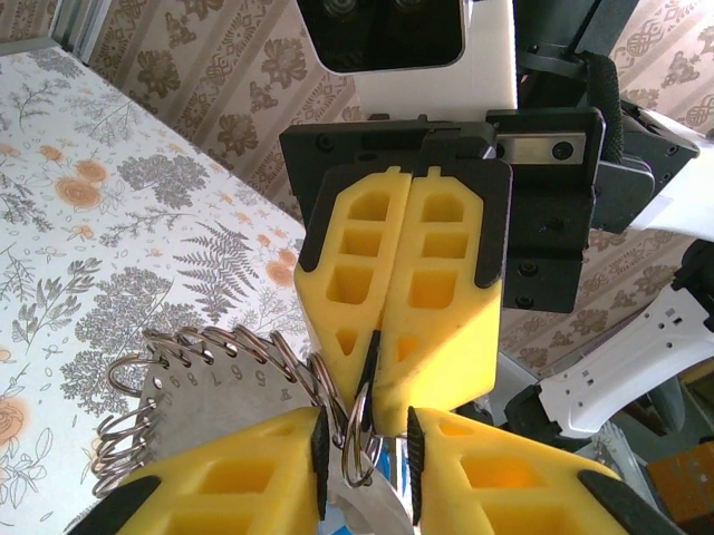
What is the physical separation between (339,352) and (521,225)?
0.271 ft

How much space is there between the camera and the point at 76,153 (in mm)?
471

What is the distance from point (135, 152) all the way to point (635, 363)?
0.609 m

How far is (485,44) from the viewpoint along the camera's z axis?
4.85 inches

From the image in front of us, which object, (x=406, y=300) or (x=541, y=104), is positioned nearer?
(x=406, y=300)

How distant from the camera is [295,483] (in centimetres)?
6.5

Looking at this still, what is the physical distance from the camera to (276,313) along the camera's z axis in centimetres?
51.5

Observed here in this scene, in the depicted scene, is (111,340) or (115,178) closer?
(111,340)

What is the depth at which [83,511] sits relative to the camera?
0.918 ft

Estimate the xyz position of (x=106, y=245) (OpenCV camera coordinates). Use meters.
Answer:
(-0.248, -0.022, 0.421)

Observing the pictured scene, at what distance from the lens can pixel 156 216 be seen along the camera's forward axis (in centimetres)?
48.8

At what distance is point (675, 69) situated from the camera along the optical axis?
1.904ft

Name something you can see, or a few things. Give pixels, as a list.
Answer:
- small split ring (359, 439)
- keyring (212, 340)
- silvery blade (377, 514)

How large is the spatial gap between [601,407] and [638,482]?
22.80 inches

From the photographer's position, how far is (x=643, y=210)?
243mm

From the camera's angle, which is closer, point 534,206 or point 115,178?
point 534,206

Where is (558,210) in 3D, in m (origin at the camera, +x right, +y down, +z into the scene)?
(0.063, -0.019, 0.138)

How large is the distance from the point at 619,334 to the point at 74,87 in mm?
697
